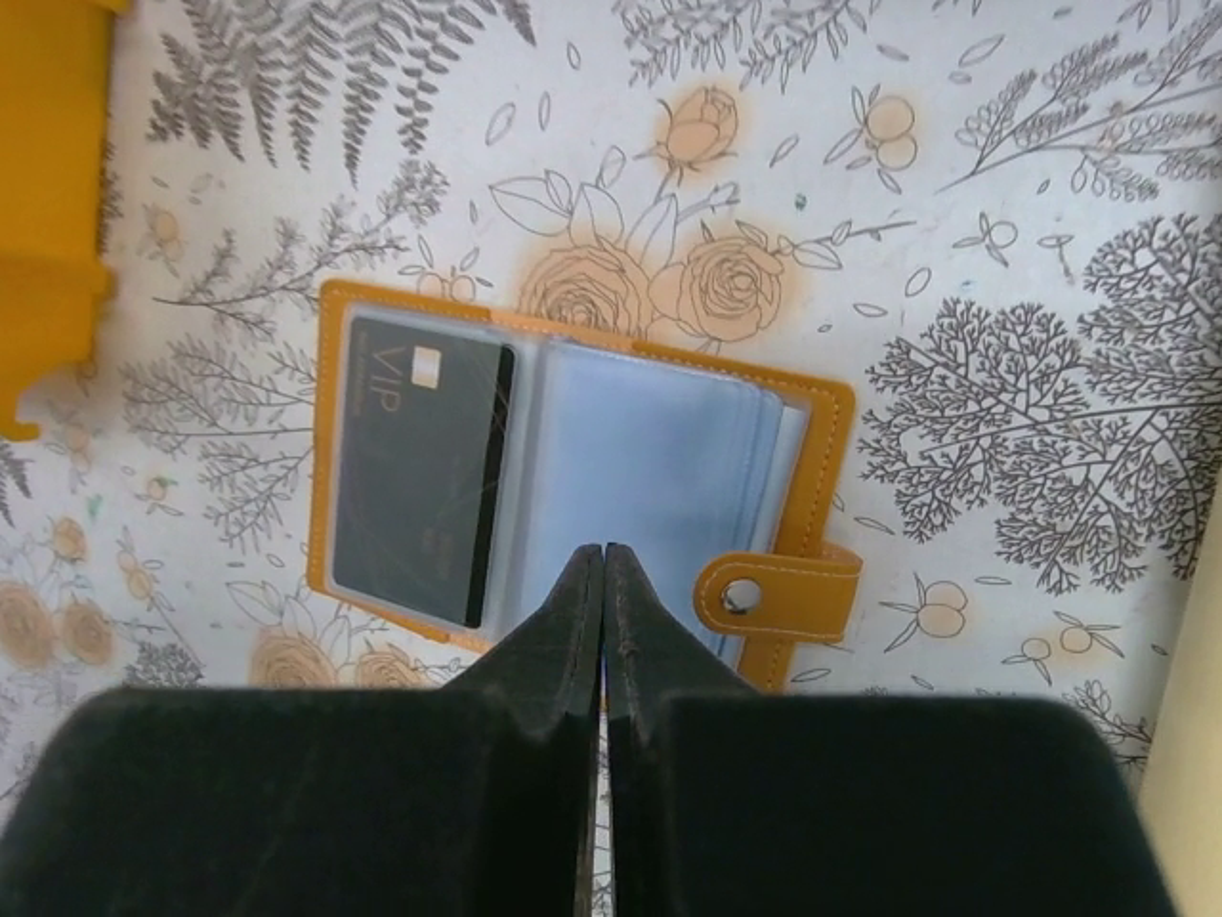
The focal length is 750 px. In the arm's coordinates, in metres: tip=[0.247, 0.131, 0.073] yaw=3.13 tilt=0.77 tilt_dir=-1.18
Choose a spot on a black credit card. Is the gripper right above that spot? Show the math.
Black credit card: at (426, 396)
Going straight down, the gripper lands at: (673, 512)
Offset right in the picture ≈ -0.074 m
Offset up in the picture ≈ 0.027 m
Picture right, in the arm's axes = (cos(yaw), sin(yaw)) = (cos(3.13), sin(3.13)) = (-1.000, 0.012)
Picture up, in the arm's axes = (-sin(yaw), cos(yaw)) = (-0.012, -1.000)
Move = offset right * picture right + offset up * picture up = -0.074 * (-1.000, 0.012) + 0.027 * (-0.012, -1.000) = (0.074, -0.028) m
Target = tip + move = (0.247, 0.131) + (0.074, -0.028) = (0.321, 0.103) m
Distance to move = sqrt(0.074^2 + (-0.028)^2) = 0.079 m
Lined up (within 0.02 m)? 0.079 >= 0.02, so no
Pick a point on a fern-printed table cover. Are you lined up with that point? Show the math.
Fern-printed table cover: at (944, 205)
Going straight down, the gripper lands at: (673, 512)
Offset right in the picture ≈ 0.060 m
Offset up in the picture ≈ 0.075 m
Picture right, in the arm's axes = (cos(yaw), sin(yaw)) = (cos(3.13), sin(3.13)) = (-1.000, 0.012)
Picture up, in the arm's axes = (-sin(yaw), cos(yaw)) = (-0.012, -1.000)
Move = offset right * picture right + offset up * picture up = 0.060 * (-1.000, 0.012) + 0.075 * (-0.012, -1.000) = (-0.061, -0.074) m
Target = tip + move = (0.247, 0.131) + (-0.061, -0.074) = (0.186, 0.057) m
Distance to move = sqrt((-0.061)^2 + (-0.074)^2) = 0.096 m
Lined up (within 0.02 m)? 0.096 >= 0.02, so no
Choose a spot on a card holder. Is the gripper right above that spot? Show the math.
Card holder: at (489, 440)
Going straight down, the gripper lands at: (673, 512)
Offset right in the picture ≈ -0.054 m
Offset up in the picture ≈ 0.015 m
Picture right, in the arm's axes = (cos(yaw), sin(yaw)) = (cos(3.13), sin(3.13)) = (-1.000, 0.012)
Picture up, in the arm's axes = (-sin(yaw), cos(yaw)) = (-0.012, -1.000)
Move = offset right * picture right + offset up * picture up = -0.054 * (-1.000, 0.012) + 0.015 * (-0.012, -1.000) = (0.054, -0.016) m
Target = tip + move = (0.247, 0.131) + (0.054, -0.016) = (0.301, 0.115) m
Distance to move = sqrt(0.054^2 + (-0.016)^2) = 0.056 m
Lined up (within 0.02 m)? 0.056 >= 0.02, so no
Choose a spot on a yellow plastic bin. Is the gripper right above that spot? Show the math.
Yellow plastic bin: at (52, 39)
Going straight down, the gripper lands at: (673, 512)
Offset right in the picture ≈ -0.194 m
Offset up in the picture ≈ 0.134 m
Picture right, in the arm's axes = (cos(yaw), sin(yaw)) = (cos(3.13), sin(3.13)) = (-1.000, 0.012)
Picture up, in the arm's axes = (-sin(yaw), cos(yaw)) = (-0.012, -1.000)
Move = offset right * picture right + offset up * picture up = -0.194 * (-1.000, 0.012) + 0.134 * (-0.012, -1.000) = (0.192, -0.136) m
Target = tip + move = (0.247, 0.131) + (0.192, -0.136) = (0.439, -0.005) m
Distance to move = sqrt(0.192^2 + (-0.136)^2) = 0.235 m
Lined up (within 0.02 m)? 0.235 >= 0.02, so no
